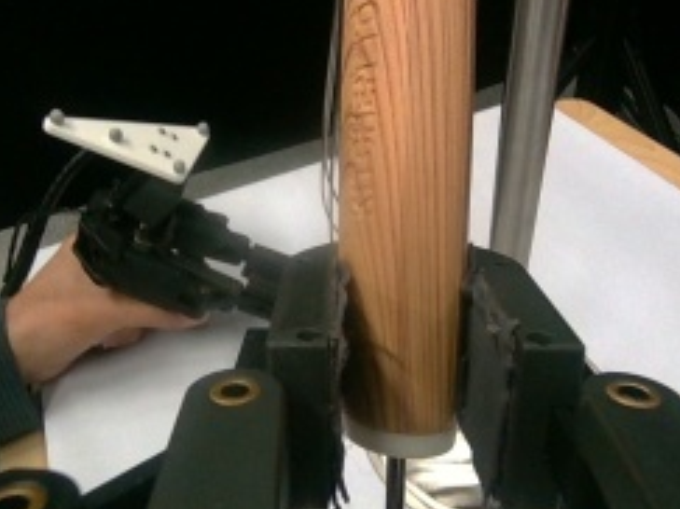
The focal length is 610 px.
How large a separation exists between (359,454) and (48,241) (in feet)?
4.39

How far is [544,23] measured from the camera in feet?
0.65

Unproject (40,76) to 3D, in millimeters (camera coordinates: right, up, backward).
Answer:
(-565, 335, -1149)

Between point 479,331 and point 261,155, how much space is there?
1415 millimetres

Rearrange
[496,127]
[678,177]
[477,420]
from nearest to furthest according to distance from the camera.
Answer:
[477,420] → [678,177] → [496,127]

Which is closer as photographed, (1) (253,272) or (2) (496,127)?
(1) (253,272)

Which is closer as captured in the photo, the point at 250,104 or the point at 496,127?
the point at 496,127

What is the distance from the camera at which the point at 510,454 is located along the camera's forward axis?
7.7cm

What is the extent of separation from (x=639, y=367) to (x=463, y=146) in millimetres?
329

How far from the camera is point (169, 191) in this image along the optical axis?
33.9cm

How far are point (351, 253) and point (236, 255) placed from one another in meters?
0.31

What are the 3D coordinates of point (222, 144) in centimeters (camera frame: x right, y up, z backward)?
(-27.0, 25.4, -140.6)

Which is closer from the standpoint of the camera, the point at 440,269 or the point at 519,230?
the point at 440,269

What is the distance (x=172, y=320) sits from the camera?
1.185 ft

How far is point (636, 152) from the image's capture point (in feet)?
1.79

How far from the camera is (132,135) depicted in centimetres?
33.1

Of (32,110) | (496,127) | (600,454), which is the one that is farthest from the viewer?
(32,110)

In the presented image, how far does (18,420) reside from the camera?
14.33 inches

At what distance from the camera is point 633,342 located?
1.244ft

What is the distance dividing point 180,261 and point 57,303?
0.08 meters

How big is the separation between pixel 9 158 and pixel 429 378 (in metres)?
1.33

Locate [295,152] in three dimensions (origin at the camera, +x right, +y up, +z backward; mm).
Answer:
(-110, 251, -1509)

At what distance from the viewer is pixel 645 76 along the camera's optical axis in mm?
1427
